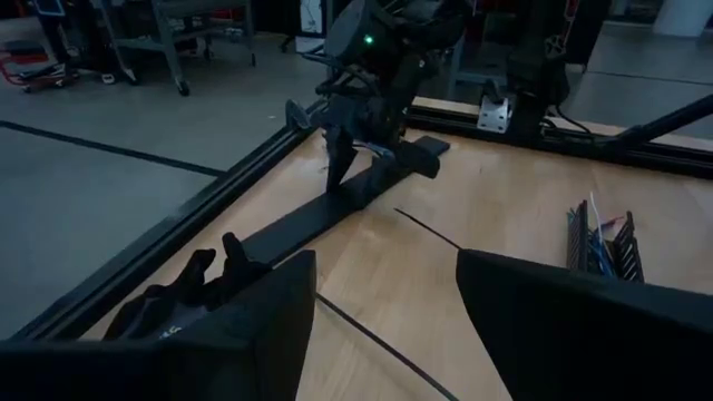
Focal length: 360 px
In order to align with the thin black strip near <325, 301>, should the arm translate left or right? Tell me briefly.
To line up with the thin black strip near <325, 301>, the gripper must shift left.

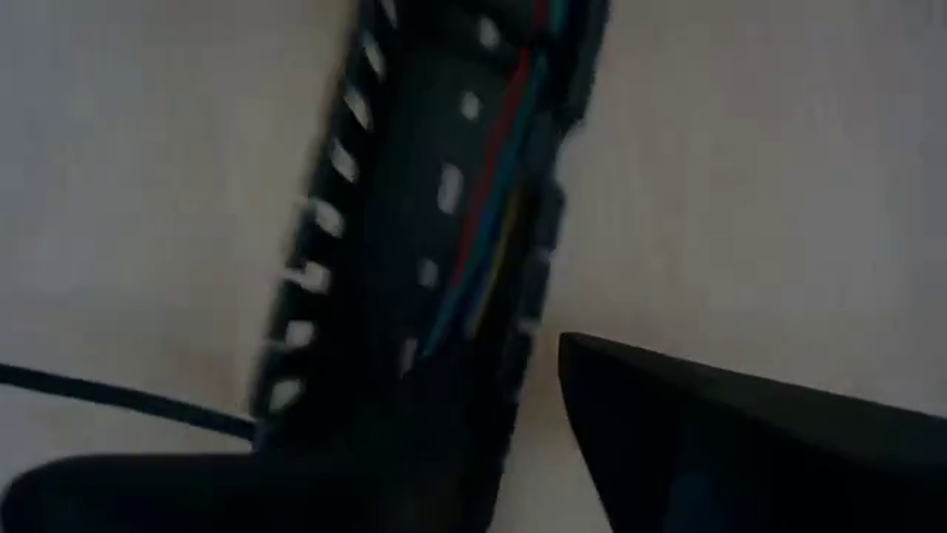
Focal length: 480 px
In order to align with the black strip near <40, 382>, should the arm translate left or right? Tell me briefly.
To line up with the black strip near <40, 382>, the gripper must shift left.

